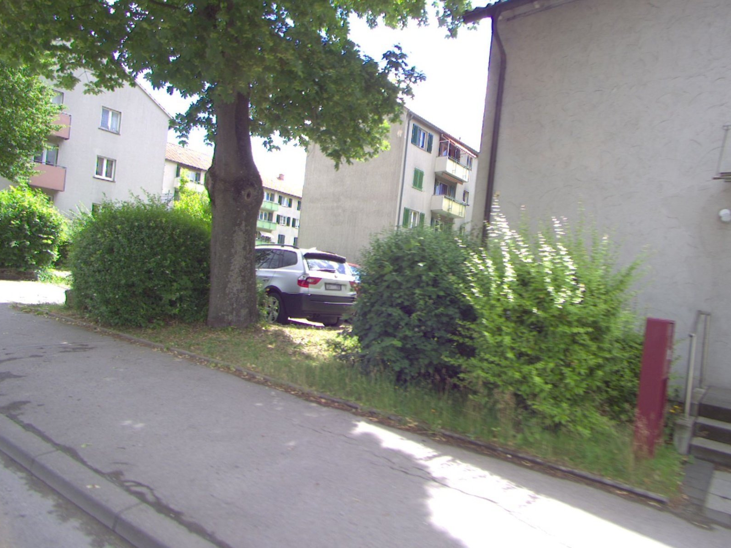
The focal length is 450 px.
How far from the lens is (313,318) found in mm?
8842

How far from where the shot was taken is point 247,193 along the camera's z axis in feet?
24.4

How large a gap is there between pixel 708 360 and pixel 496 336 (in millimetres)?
3397

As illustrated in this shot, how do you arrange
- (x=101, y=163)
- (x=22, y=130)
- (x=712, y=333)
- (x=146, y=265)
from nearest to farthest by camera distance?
(x=712, y=333)
(x=146, y=265)
(x=22, y=130)
(x=101, y=163)

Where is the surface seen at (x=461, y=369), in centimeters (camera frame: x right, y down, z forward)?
(113, 107, 519)

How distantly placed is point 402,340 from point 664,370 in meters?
2.57

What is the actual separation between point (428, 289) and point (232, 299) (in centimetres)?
373

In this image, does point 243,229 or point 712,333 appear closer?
point 712,333

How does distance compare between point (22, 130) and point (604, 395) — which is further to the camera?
point (22, 130)

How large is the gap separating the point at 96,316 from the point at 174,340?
5.36 feet

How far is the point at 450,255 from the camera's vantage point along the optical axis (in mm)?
5527

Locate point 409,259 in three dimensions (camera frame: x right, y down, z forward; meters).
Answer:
(0.52, -0.16, 5.25)

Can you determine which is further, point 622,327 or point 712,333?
point 712,333

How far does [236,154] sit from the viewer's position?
736cm

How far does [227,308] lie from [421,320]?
12.1ft

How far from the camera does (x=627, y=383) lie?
4.88 meters

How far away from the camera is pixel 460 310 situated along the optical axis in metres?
5.38

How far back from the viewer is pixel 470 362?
4.94m

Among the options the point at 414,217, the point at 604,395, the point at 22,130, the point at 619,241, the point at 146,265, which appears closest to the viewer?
the point at 604,395

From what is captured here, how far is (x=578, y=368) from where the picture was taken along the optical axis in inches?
160

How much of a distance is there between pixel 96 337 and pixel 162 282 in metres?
1.22

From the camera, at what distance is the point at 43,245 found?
14.8 m

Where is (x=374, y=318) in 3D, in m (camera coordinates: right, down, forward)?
(0.11, 0.51, 5.34)
